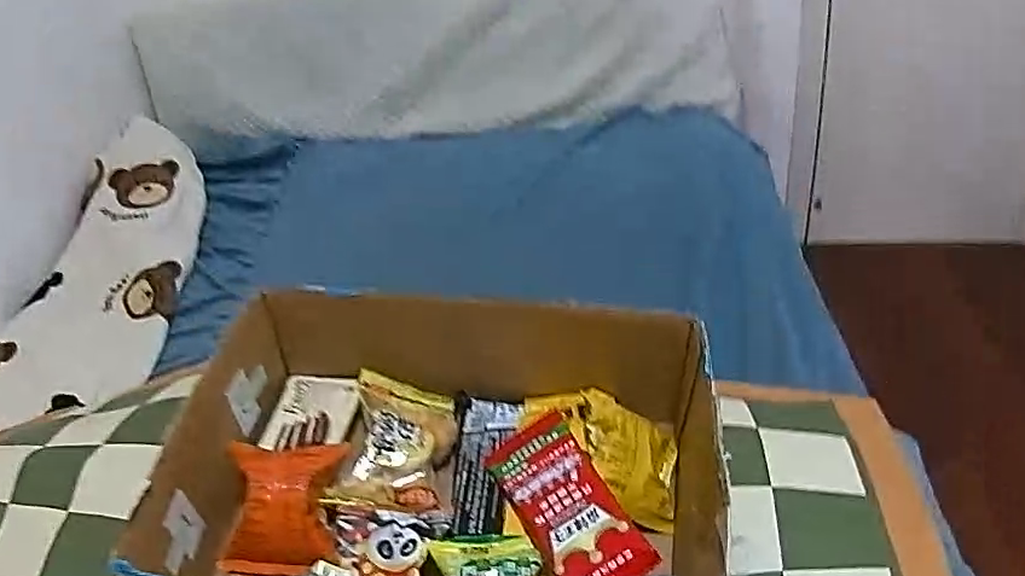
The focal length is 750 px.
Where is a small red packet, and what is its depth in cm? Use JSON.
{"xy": [566, 506], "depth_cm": 44.1}
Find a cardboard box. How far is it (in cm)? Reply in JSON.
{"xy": [452, 348], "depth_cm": 52.6}
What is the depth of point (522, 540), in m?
0.448
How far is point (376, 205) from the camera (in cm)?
143.1
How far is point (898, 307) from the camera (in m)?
1.824
